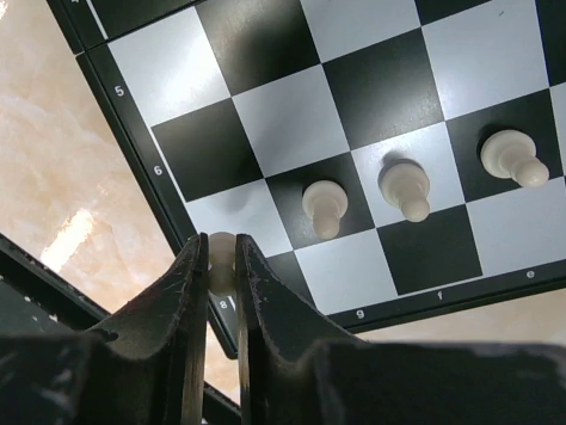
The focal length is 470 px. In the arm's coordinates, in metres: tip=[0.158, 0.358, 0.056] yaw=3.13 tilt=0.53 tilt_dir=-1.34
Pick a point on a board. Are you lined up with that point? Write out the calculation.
Board: at (295, 38)
Going straight down, the gripper lands at: (234, 208)
Offset right in the image ≈ 0.018 m
Offset up in the image ≈ 0.062 m
Image right, in the arm's axes = (cos(yaw), sin(yaw)) = (cos(3.13), sin(3.13)) = (-1.000, 0.012)
Image up, in the arm's axes = (-sin(yaw), cos(yaw)) = (-0.012, -1.000)
Move = offset right × image right + offset up × image up = 0.018 × (-1.000, 0.012) + 0.062 × (-0.012, -1.000) = (-0.019, -0.062) m
Target = tip + move = (0.158, 0.358) + (-0.019, -0.062) = (0.139, 0.296) m
Distance to move = √((-0.019)² + (-0.062)²) = 0.065 m
Lined up (within 0.02 m)? 0.065 ≥ 0.02, so no
